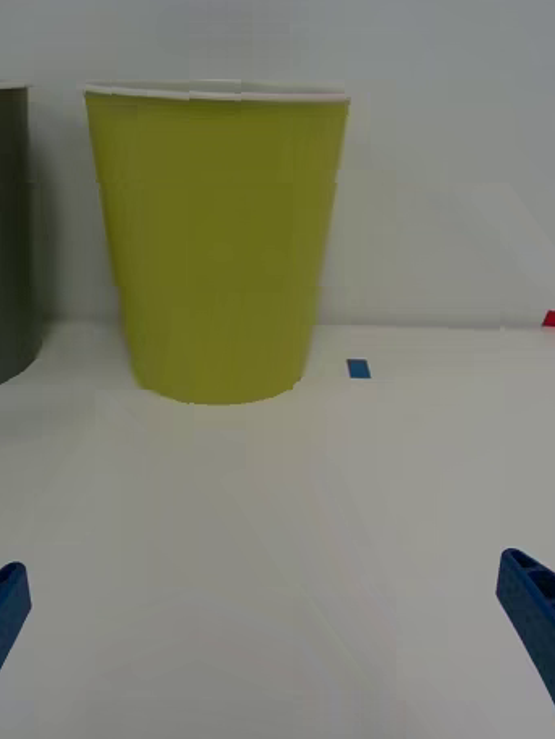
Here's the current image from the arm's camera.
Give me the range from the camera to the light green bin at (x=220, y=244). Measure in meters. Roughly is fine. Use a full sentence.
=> The distance between the lens and the light green bin at (x=220, y=244) is 0.45 m.
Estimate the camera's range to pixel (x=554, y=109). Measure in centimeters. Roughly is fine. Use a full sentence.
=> The z-distance from the camera to pixel (x=554, y=109) is 60 cm.
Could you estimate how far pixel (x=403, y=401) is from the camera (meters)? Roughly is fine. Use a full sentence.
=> The camera is separated from pixel (x=403, y=401) by 0.54 m.
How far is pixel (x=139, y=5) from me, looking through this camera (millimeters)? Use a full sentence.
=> From the viewpoint of this photo, pixel (x=139, y=5) is 540 mm away.
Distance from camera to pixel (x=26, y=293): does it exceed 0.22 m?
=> yes
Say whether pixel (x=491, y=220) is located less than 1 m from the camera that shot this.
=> yes
